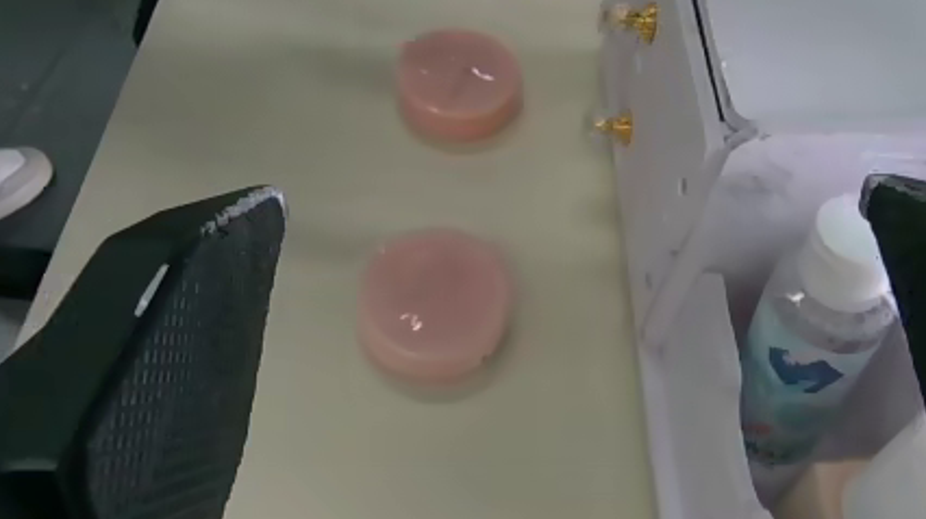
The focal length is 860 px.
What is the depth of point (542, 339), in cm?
30.1
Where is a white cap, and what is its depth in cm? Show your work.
Pixel: (840, 259)
Edges: (822, 204), (854, 312)
Apparent size = √((854 − 822)² + (312 − 204)²) = 113 px
Physical size ≈ 2.7 cm
Distance from the camera = focal length × physical size / apparent size = 860 × 2.7 / 113 = 20.5 cm
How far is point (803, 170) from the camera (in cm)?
21.6
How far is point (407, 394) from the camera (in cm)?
28.1
